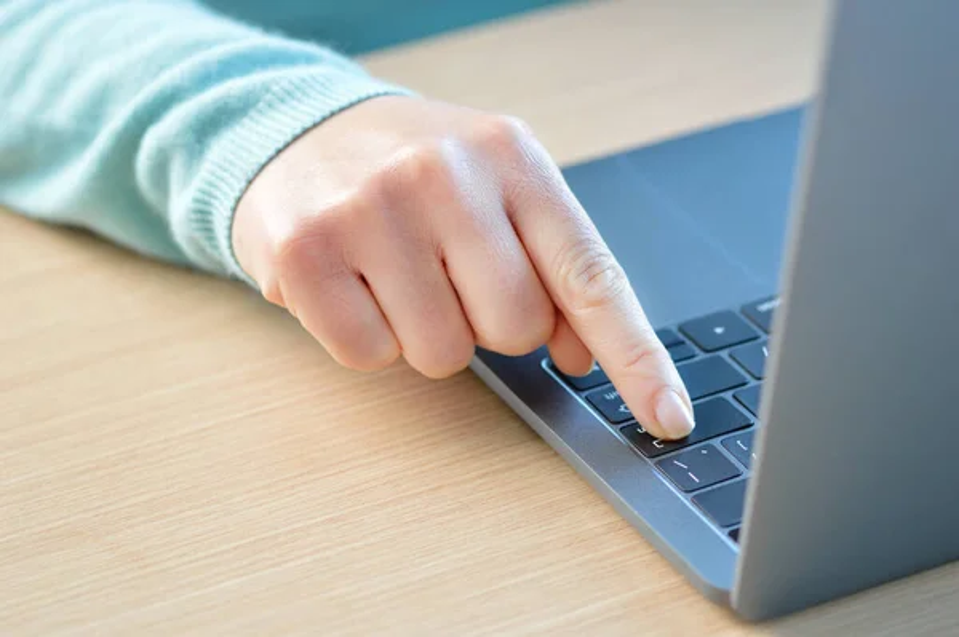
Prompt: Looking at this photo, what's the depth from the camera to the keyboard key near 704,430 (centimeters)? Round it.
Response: Approximately 45 cm.

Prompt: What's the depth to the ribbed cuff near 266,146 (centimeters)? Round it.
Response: Approximately 52 cm.

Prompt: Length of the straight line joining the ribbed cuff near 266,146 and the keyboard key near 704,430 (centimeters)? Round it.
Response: Approximately 15 cm.

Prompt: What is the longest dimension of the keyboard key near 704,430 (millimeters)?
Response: Approximately 28 mm.

